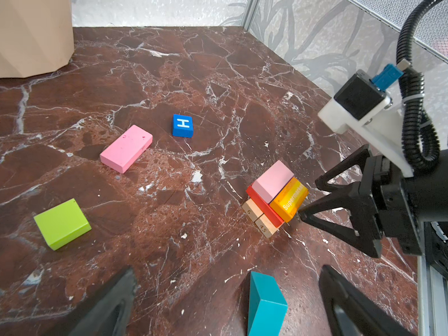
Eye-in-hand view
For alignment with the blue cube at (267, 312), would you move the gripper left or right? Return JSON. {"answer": "right"}
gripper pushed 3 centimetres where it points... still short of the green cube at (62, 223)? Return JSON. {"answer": true}
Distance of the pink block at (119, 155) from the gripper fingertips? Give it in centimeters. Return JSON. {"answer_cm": 19.1}
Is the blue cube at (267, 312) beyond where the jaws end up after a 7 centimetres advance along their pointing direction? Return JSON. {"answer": false}
